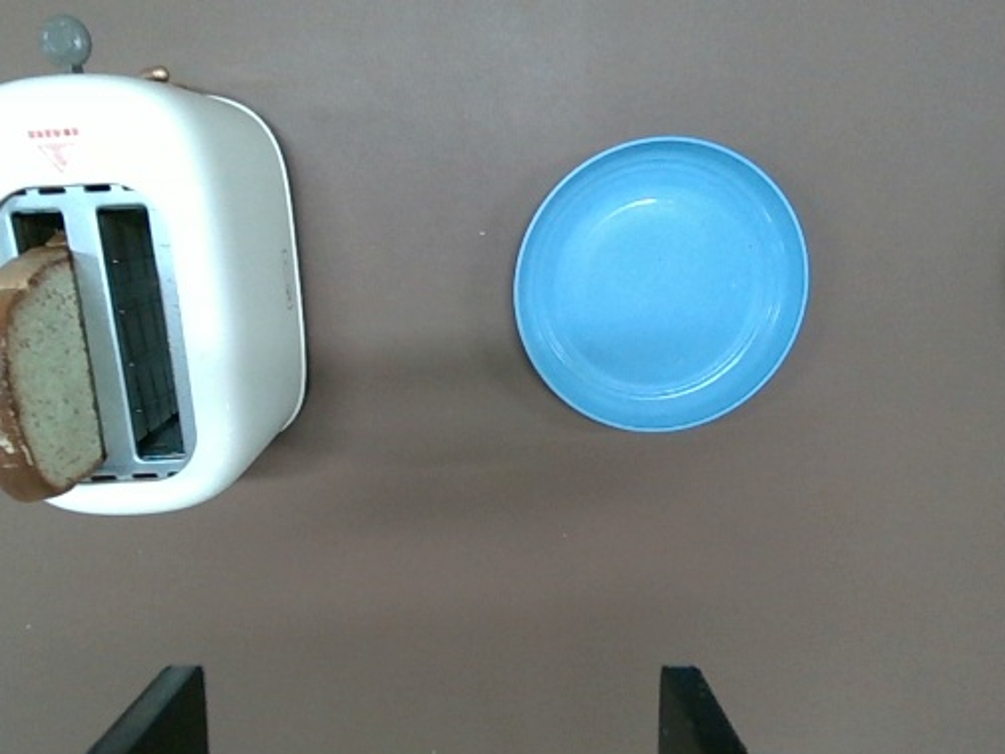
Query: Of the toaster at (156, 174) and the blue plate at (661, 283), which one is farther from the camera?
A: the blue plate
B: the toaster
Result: A
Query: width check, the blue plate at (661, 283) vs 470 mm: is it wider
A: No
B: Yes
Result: A
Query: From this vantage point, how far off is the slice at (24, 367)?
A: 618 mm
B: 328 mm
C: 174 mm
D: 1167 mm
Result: B
